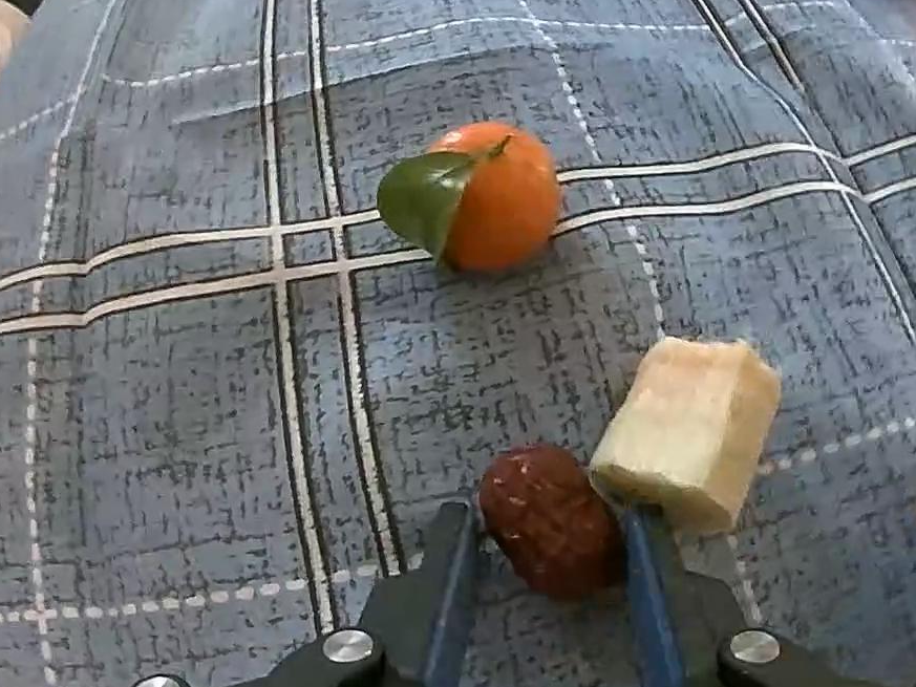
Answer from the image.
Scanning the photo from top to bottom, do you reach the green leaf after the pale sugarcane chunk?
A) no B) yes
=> A
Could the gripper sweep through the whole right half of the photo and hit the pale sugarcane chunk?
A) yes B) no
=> A
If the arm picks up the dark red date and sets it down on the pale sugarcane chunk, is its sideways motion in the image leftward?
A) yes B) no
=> B
